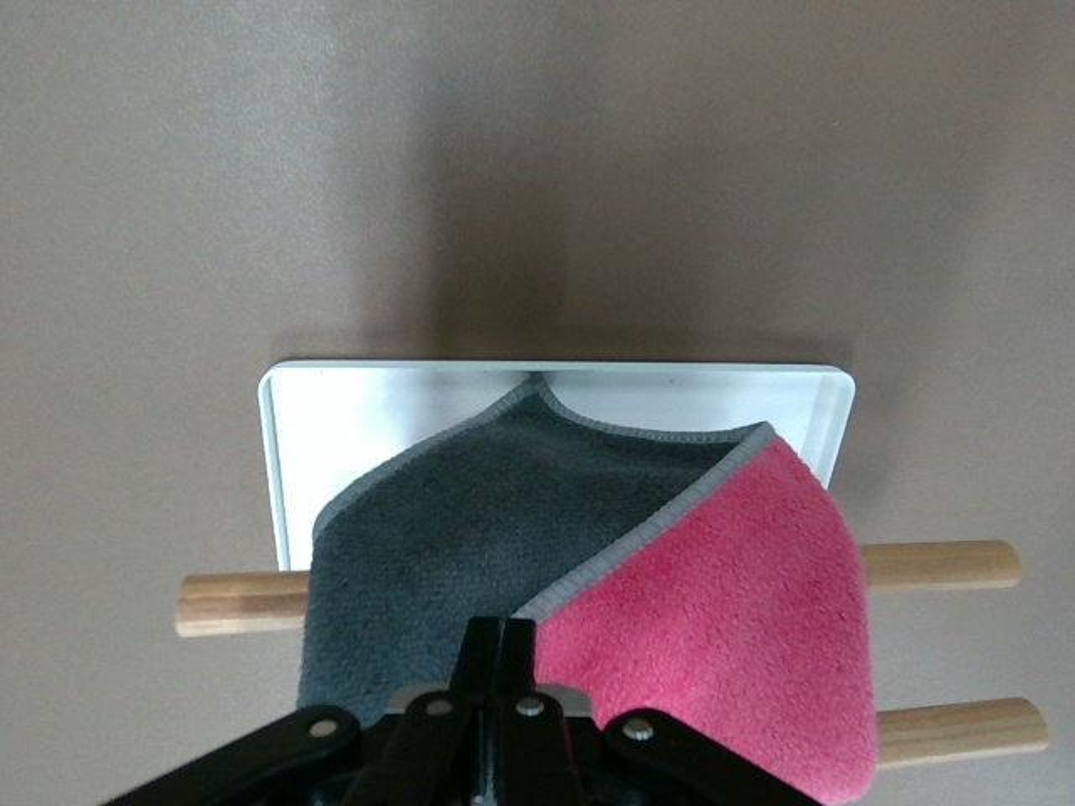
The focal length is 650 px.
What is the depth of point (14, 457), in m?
0.243
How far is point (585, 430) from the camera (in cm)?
23.7
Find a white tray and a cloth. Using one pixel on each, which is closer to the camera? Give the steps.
White tray: pixel (338, 418), depth ≈ 25.4 cm
Cloth: pixel (684, 570), depth ≈ 16.9 cm
Comparison: 16.9 < 25.4
Closer to the camera: cloth
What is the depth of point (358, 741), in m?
0.112
